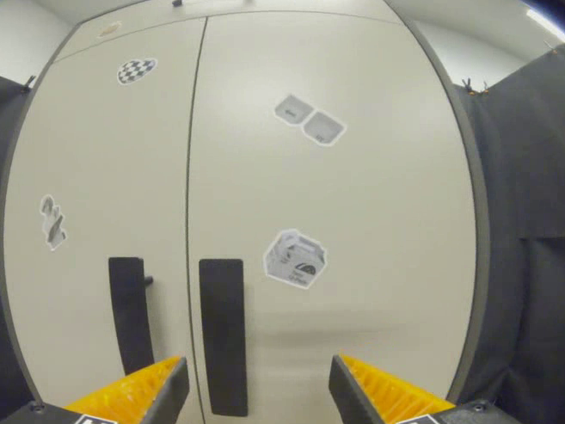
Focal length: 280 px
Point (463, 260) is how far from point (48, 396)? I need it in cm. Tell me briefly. Roughly 52.0 centimeters in a straight line.
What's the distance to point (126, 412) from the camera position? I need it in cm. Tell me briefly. Maybe 6.5 centimeters.
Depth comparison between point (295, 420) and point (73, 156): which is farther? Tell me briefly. Point (73, 156) is the more distant one.
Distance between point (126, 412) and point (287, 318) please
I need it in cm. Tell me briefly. About 15.3 centimeters.
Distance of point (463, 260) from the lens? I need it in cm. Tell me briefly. About 20.9 centimeters from the camera.
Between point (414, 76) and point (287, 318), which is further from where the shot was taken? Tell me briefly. Probably point (414, 76).
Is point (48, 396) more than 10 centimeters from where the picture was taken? Yep.
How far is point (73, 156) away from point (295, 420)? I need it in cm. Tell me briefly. Looks like 37.3 centimeters.
